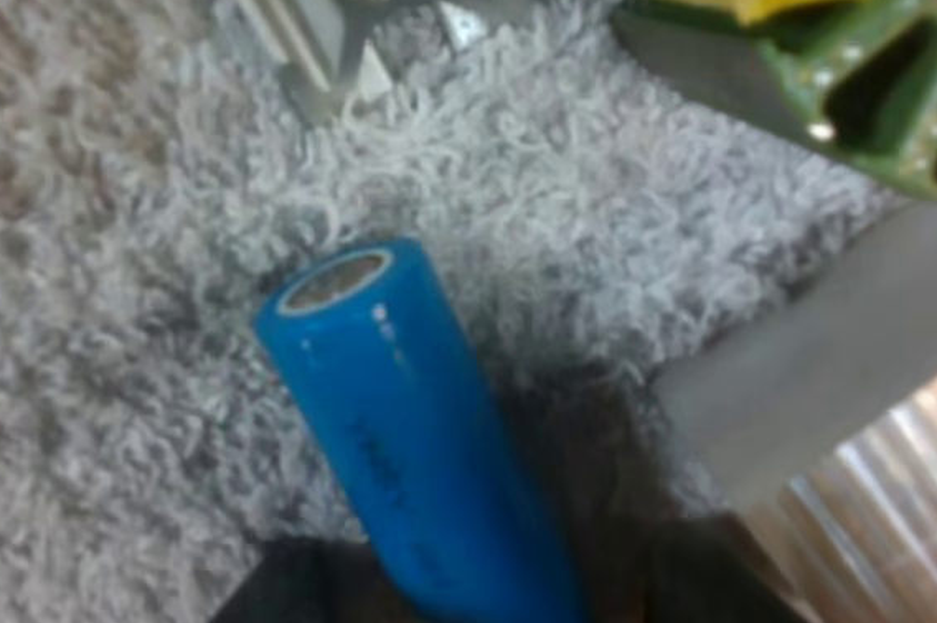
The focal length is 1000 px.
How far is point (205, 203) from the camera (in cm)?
9.8
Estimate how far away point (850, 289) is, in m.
0.100
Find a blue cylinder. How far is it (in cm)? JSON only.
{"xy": [424, 462], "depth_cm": 8.4}
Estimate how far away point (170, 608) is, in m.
0.111
